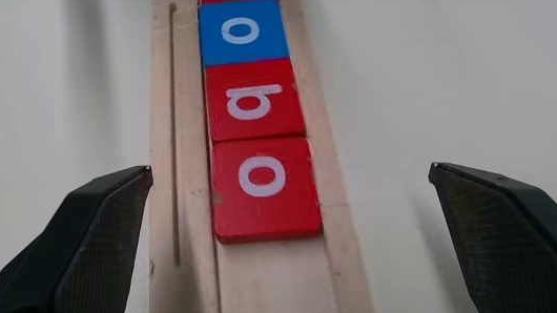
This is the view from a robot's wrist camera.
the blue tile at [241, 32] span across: 3.2cm
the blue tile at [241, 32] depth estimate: 15.6cm
